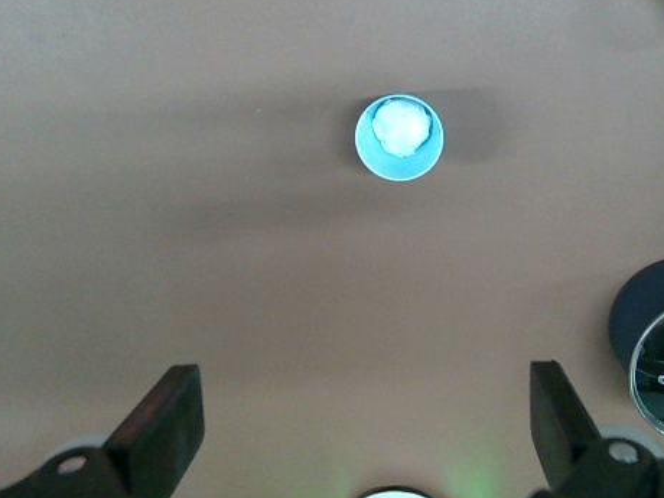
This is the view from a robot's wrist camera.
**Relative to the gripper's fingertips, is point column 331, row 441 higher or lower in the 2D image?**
Lower.

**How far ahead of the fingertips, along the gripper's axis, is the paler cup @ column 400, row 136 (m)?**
0.390 m.

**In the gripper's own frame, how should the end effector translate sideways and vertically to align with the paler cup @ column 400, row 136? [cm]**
Right by 1.0 cm and up by 4.5 cm.

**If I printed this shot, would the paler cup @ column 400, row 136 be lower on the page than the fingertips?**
No.

